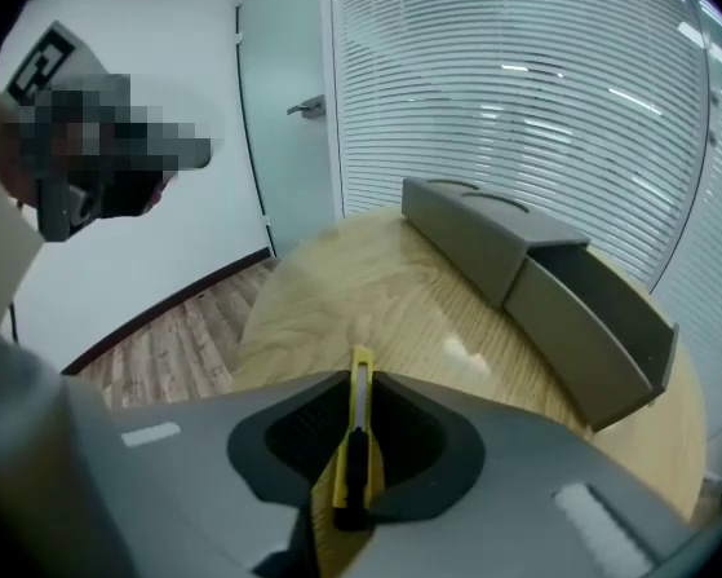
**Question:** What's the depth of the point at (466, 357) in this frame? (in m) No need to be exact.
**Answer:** 0.12 meters.

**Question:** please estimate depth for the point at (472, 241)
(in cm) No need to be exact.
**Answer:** 17 centimeters.

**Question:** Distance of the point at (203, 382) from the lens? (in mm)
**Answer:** 777 millimeters.

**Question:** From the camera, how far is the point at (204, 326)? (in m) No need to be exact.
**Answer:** 1.06 meters.

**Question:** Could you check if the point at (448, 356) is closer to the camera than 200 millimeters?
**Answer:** Yes.

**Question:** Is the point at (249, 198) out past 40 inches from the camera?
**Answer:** Yes.

